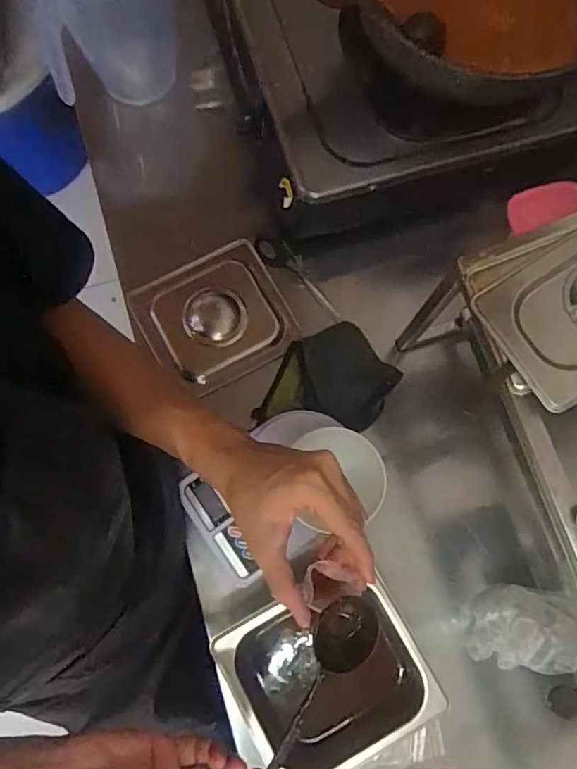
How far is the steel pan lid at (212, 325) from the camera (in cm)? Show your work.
Opposite edges: (151, 351), (278, 289)
Real size ≈ 17.7 cm
Size in the image = √((278 - 151)² + (351 - 289)²) = 141 px
Focal length ≈ 550 px
Distance = focal length × real size / size in the image = 550 × 17.7 / 141 = 69.0 cm
